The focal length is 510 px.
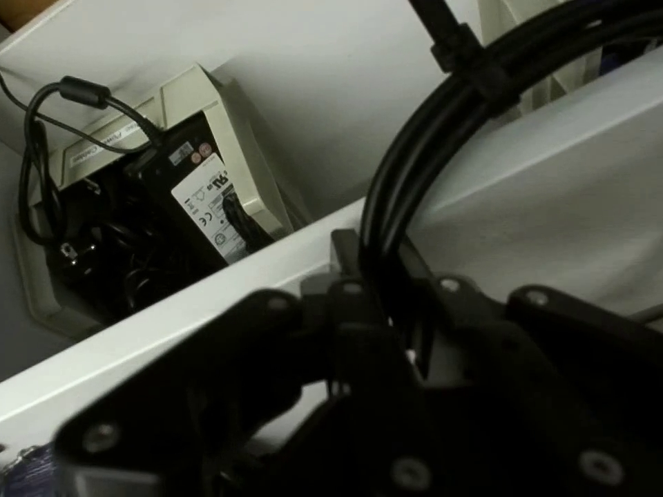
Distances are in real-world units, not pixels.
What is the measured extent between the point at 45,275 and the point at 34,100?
0.14 metres

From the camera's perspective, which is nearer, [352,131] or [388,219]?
[388,219]

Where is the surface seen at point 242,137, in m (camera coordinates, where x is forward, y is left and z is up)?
(0.415, 0.074, 0.092)

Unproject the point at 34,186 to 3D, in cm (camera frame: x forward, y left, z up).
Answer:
(43.3, 26.4, 5.5)

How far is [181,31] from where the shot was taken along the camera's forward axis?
433 millimetres

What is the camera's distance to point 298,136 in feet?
1.84

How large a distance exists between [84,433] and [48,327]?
0.39 m

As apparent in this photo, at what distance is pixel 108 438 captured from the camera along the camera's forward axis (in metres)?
0.08

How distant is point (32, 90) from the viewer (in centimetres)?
43.3

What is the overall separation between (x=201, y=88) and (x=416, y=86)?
23.7cm

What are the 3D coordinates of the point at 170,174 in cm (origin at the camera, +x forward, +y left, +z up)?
(41.4, 13.4, 6.2)

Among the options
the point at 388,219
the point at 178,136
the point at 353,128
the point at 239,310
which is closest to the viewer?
the point at 239,310

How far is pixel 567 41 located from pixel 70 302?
16.41 inches

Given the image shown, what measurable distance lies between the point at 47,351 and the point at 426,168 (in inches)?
14.96

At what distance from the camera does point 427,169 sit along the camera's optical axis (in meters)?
0.14

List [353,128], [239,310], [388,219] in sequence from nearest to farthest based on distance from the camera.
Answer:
[239,310], [388,219], [353,128]

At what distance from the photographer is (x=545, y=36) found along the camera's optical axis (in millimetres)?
131

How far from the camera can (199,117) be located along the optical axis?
0.42 m

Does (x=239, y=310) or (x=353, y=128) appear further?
(x=353, y=128)

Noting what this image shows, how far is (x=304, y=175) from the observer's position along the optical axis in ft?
1.99

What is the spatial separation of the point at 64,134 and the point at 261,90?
7.50 inches

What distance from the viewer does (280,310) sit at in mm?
116
